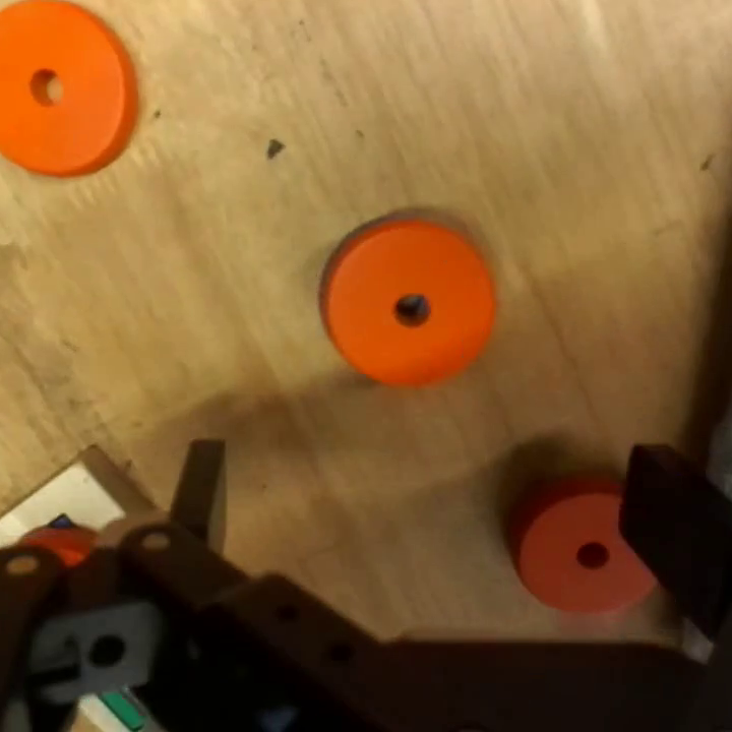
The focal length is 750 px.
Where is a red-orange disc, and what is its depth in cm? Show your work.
Position in the image: (409, 303)
Edge pixels: (321, 302), (495, 302)
Apparent size = 495 - 321 = 174 px
Real size ~ 3.6 cm
Distance from the camera = focal length * real size / apparent size = 750 * 3.6 / 174 = 15.5 cm
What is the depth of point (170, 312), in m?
0.185
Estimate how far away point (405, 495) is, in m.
0.194
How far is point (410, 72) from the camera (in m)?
0.163
